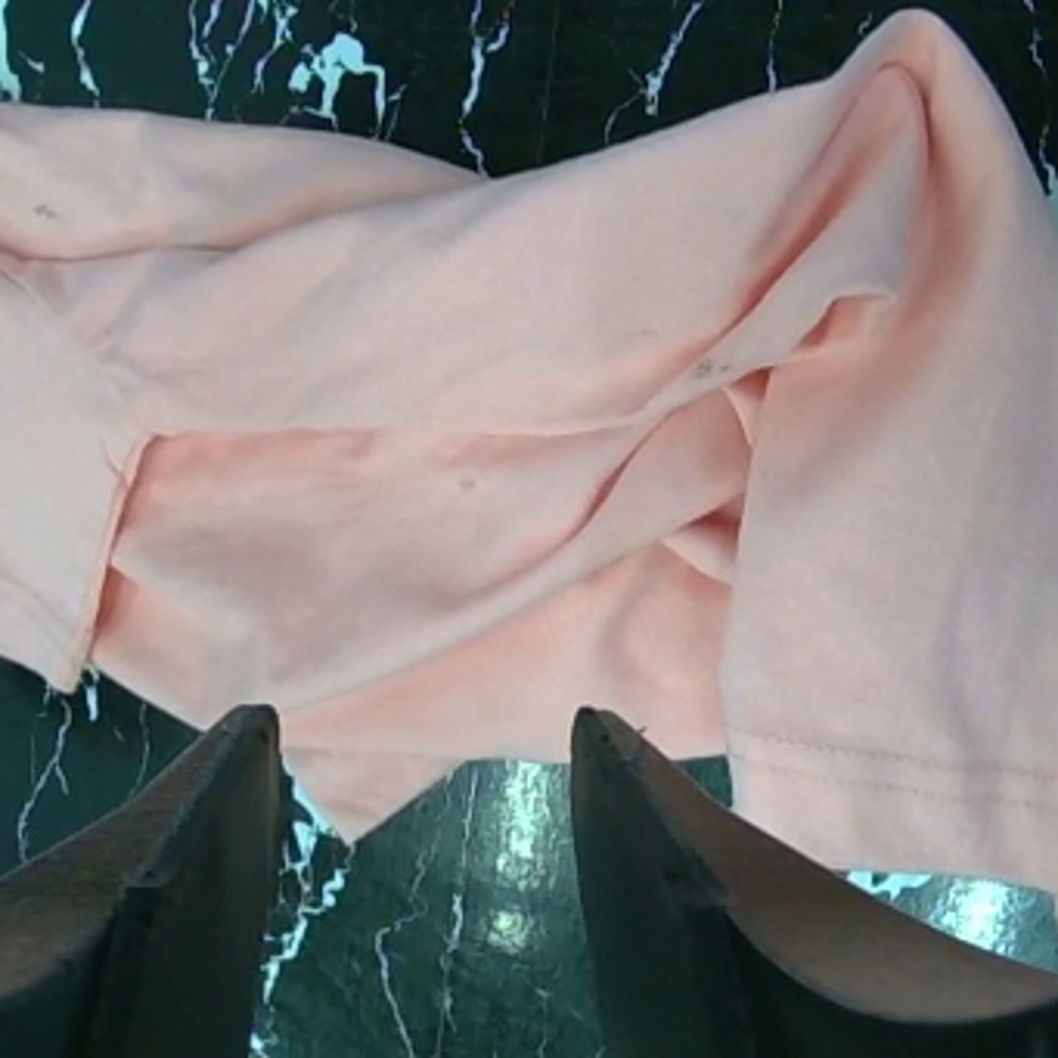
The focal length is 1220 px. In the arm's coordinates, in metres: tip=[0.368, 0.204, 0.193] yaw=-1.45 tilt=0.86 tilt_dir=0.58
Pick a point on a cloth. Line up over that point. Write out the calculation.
Cloth: pixel (727, 432)
Going straight down, the gripper lands at: (723, 586)
Gap right in the picture ≈ 0.000 m
Gap up in the picture ≈ 0.036 m
Picture right, in the arm's axes = (cos(yaw), sin(yaw)) = (cos(-1.45), sin(-1.45)) = (0.121, -0.993)
Picture up, in the arm's axes = (-sin(yaw), cos(yaw)) = (0.993, 0.121)
Move = gap right × picture right + gap up × picture up = 0.000 × (0.121, -0.993) + 0.036 × (0.993, 0.121) = (0.036, 0.004) m
Target = tip + move = (0.368, 0.204) + (0.036, 0.004) = (0.404, 0.208) m
Distance to move = √(0.036² + 0.004²) = 0.036 m
Already lined up (within 0.02 m)? 0.036 ≥ 0.02, so no
